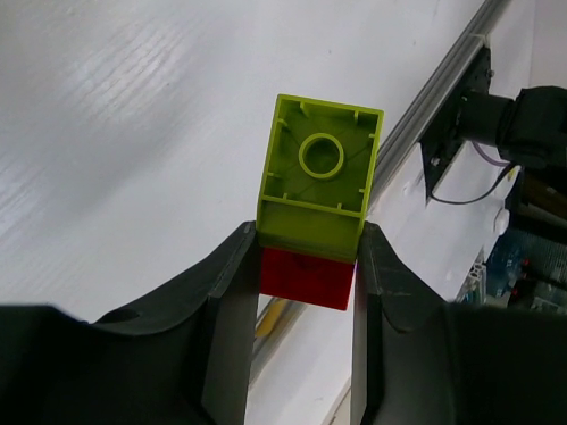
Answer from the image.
Prompt: For this image, determine the depth of the square lime brick at (324, 142). In meters, please. No need to be exact.
Response: 0.14 metres

Prompt: wondering how long the square lime brick at (324, 142) is
In meters, please. No need to be exact.
Response: 0.05 metres

Prompt: Determine the physical width of the square lime brick at (324, 142). In meters, please. No need to be exact.
Response: 0.03 metres

